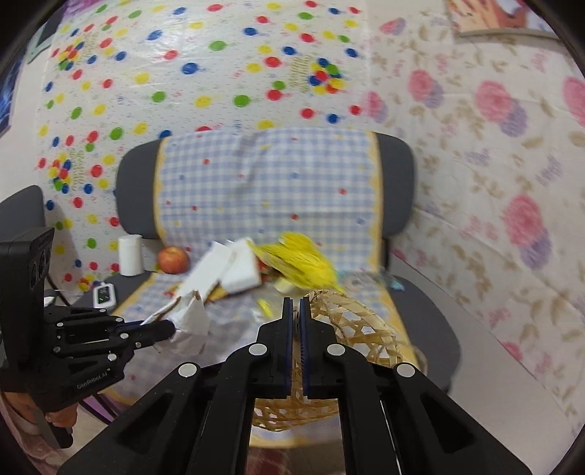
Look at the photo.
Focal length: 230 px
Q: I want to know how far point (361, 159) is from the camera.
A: 500 millimetres
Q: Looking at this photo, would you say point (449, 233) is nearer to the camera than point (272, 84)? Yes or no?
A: yes
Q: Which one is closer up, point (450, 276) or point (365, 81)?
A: point (450, 276)
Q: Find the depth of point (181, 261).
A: 530 millimetres
